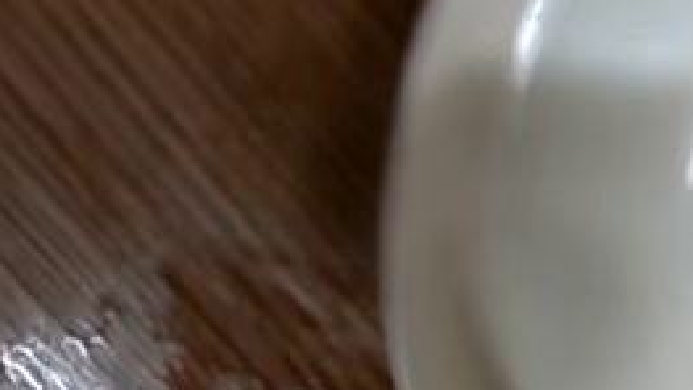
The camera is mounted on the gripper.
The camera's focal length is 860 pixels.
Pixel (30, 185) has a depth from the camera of 14cm.
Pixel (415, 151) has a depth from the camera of 13cm.
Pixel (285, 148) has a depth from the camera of 13cm.
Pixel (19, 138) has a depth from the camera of 14cm.
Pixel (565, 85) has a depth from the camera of 13cm.
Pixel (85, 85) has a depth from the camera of 14cm.
